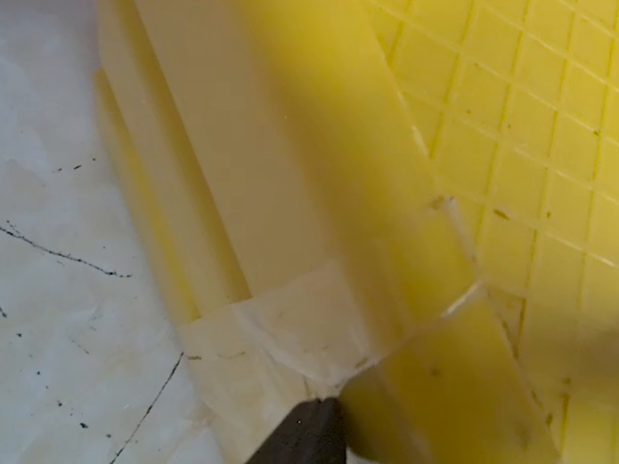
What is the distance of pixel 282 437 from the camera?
9.5cm

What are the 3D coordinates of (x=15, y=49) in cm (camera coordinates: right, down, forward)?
(-11.3, -7.2, 28.1)

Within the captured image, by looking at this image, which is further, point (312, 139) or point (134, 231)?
point (134, 231)

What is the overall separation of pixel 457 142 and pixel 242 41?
3.1 centimetres

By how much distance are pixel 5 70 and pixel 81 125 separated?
0.033 m

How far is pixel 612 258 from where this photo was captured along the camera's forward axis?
8.5cm

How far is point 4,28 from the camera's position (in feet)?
0.924

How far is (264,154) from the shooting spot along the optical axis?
0.291ft

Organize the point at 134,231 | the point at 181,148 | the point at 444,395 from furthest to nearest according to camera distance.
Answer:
the point at 134,231
the point at 181,148
the point at 444,395

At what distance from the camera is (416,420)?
7.6cm

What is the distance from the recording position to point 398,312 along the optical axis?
0.244 feet

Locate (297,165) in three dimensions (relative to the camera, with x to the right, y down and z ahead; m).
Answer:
(-0.001, -0.008, 0.080)

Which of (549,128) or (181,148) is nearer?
(549,128)

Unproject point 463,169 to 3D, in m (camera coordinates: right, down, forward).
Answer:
(0.021, -0.008, 0.081)

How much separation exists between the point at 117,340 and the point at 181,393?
1.23 inches

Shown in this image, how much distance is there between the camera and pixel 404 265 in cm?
7.3

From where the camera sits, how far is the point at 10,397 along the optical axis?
0.887ft

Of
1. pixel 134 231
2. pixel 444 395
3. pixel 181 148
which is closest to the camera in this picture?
pixel 444 395

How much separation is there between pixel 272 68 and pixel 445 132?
2.4 cm

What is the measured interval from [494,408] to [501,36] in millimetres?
50

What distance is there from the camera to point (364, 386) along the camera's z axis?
0.083 meters

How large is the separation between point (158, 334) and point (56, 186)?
6.8 centimetres
